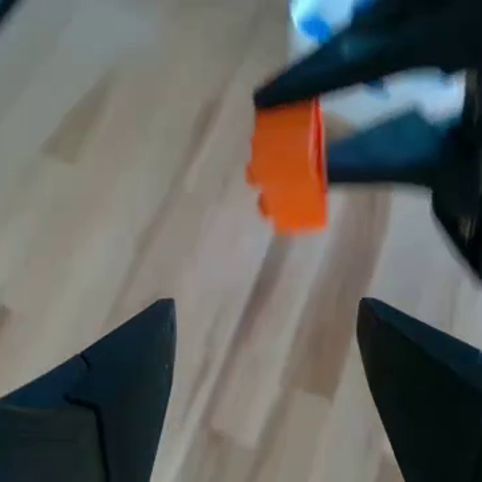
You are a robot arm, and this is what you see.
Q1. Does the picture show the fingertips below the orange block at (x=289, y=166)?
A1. Yes.

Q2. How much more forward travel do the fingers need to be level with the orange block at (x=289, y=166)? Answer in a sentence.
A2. Along where the gripper points, the separation between its tips and the orange block at (x=289, y=166) is 5 centimetres.

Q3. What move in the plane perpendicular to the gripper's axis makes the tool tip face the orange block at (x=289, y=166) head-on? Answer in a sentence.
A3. You point straight at the orange block at (x=289, y=166) after moving 1 centimetre right and 3 centimetres up.

